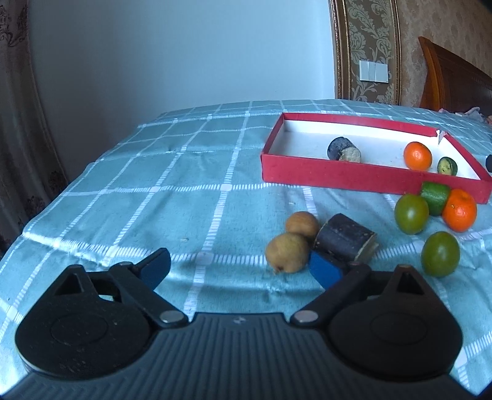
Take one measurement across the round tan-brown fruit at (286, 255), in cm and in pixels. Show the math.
True span ≈ 2.7 cm
Edges: (285, 272), (289, 232)
Span in the image = √((289 − 285)² + (272 − 232)²) = 40 px
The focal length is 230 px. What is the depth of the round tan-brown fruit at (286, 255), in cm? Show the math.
Distance from the camera = focal length × true span / span in the image = 230 × 2.7 / 40 = 15.5 cm
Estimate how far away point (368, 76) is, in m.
0.779
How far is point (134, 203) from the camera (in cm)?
25.1
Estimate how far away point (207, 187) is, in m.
0.264
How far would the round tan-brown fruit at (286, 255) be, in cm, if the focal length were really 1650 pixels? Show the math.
Distance from the camera = focal length × true span / span in the image = 1650 × 2.7 / 40 = 111.4 cm
